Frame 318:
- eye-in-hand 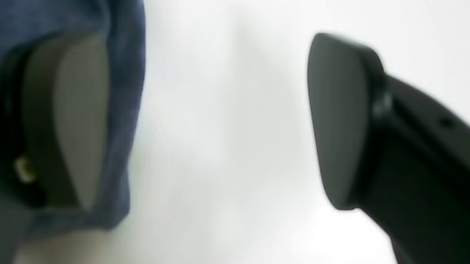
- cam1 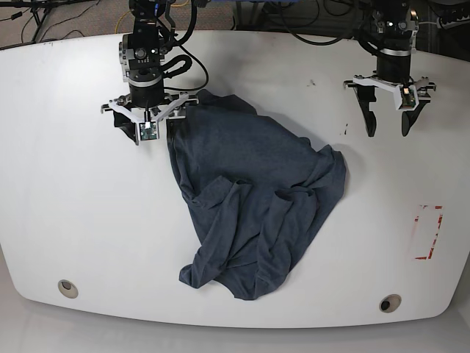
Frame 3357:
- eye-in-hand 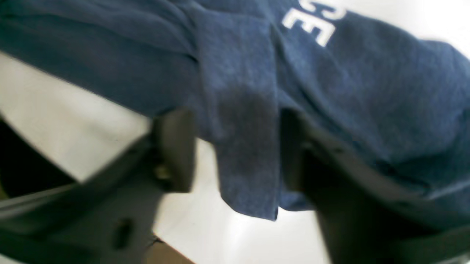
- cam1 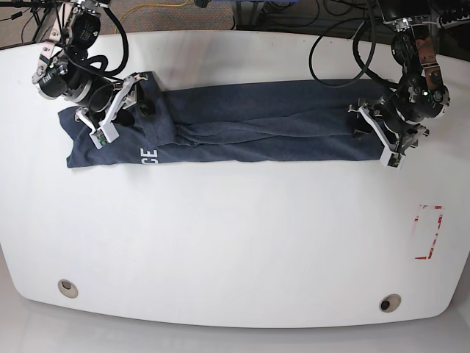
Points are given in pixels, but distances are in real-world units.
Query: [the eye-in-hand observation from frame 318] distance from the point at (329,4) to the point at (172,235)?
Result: 13.9 cm
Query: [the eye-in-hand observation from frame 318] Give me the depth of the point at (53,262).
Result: 16.4 cm
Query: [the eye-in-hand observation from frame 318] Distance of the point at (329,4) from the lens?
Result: 21.9 cm
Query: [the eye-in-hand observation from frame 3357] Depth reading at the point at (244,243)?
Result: 18.9 cm
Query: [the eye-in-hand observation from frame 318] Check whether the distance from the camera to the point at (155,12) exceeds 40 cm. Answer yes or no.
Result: no
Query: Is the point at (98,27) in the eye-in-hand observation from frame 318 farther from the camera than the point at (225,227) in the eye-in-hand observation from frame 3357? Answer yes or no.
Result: no
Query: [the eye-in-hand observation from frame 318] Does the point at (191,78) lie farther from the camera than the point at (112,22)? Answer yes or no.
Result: yes
